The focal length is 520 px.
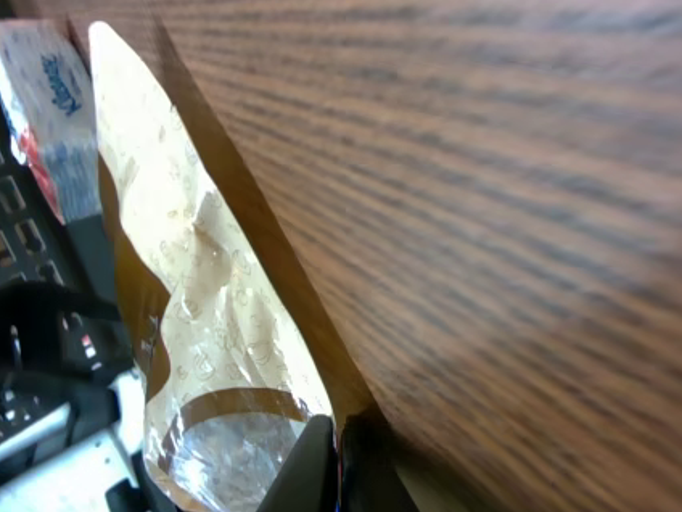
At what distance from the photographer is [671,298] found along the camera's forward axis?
34 mm

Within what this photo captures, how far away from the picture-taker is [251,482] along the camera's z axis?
11.1 cm

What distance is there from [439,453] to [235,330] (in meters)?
0.052

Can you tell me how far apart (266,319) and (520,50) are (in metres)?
0.080

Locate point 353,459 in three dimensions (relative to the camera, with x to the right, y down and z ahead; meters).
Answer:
(0.002, 0.029, 0.075)

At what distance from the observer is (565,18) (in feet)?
0.107

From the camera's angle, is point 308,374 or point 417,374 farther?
point 308,374

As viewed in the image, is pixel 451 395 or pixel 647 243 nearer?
pixel 647 243

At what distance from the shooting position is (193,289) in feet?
0.377

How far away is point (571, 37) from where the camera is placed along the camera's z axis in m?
0.033

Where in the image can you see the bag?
[193, 303]

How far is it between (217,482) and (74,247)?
369mm

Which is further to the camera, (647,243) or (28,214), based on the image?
(28,214)

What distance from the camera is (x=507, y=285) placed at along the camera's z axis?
47 millimetres

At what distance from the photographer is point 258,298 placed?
107 millimetres

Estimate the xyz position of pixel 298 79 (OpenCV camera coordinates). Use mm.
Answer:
(-5, -22, 65)

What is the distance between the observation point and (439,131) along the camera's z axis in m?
0.046
